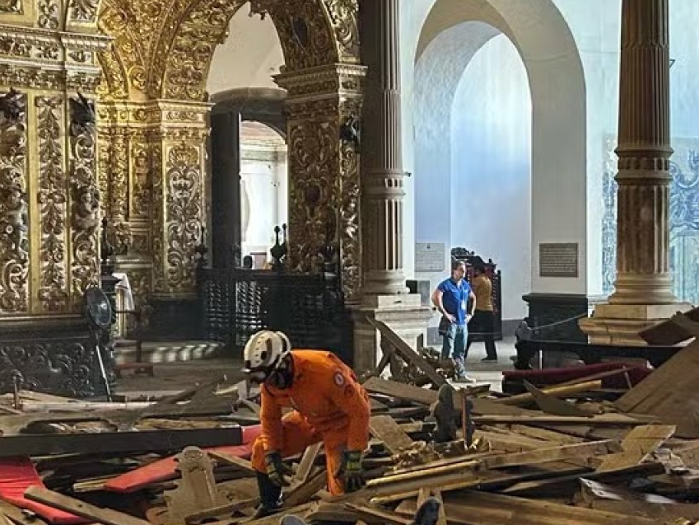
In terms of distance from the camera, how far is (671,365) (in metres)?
8.21

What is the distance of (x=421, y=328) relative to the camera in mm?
13490

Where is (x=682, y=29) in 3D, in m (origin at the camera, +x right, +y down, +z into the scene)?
(4.66, -3.27, 17.19)

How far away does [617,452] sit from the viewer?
6568mm

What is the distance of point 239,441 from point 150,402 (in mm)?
2744

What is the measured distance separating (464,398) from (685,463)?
4.37 ft

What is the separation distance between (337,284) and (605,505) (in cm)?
794

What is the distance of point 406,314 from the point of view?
13.3 metres

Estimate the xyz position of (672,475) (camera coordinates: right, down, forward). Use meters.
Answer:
(1.62, 1.07, 6.15)

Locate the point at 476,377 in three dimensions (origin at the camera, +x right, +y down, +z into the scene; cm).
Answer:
(147, 134, 1441)

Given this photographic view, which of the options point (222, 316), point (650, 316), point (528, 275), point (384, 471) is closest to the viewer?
point (384, 471)

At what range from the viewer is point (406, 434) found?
7.53 metres

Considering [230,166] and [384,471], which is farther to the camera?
[230,166]

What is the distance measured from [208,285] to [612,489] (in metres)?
11.6

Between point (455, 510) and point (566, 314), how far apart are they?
10.8 m

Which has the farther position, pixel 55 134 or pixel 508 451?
pixel 55 134

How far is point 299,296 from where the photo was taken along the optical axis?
13812mm

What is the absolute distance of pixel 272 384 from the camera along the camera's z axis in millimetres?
5840

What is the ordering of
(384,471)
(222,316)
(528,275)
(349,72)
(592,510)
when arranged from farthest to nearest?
(528,275) > (222,316) > (349,72) > (384,471) > (592,510)

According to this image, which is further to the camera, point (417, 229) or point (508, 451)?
point (417, 229)

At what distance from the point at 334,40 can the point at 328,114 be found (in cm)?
78

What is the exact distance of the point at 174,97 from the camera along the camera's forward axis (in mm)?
17149

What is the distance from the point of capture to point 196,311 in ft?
56.7
